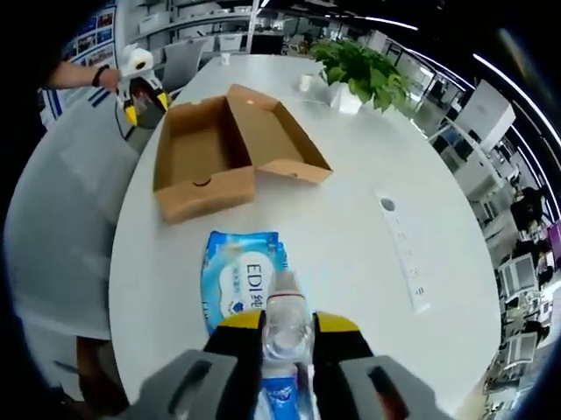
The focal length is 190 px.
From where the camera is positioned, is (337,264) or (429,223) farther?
(429,223)

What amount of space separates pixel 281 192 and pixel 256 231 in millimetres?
95

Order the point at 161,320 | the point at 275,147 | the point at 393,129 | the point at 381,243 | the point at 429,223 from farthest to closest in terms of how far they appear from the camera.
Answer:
the point at 393,129 > the point at 429,223 > the point at 275,147 > the point at 381,243 > the point at 161,320

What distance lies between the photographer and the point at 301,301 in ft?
0.36

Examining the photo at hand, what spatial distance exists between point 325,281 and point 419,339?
0.25 metres

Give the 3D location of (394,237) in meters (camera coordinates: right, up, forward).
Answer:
(0.225, -0.026, 0.349)

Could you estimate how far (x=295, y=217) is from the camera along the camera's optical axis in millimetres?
329

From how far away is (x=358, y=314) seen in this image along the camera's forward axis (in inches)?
10.36

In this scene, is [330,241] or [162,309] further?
[330,241]

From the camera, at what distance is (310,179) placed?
0.33 meters

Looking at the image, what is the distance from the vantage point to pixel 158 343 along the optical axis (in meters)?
0.18

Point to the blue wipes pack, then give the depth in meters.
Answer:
[241, 278], 0.226 meters

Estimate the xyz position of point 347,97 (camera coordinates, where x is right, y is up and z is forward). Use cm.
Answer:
(21.1, 45.8, 52.2)

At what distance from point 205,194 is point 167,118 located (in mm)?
268

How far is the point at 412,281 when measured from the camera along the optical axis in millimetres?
308

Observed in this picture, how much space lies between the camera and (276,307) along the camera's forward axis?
102mm

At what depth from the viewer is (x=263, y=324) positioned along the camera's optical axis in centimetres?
9.1

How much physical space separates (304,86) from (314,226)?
652 mm

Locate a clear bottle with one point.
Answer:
(287, 325)
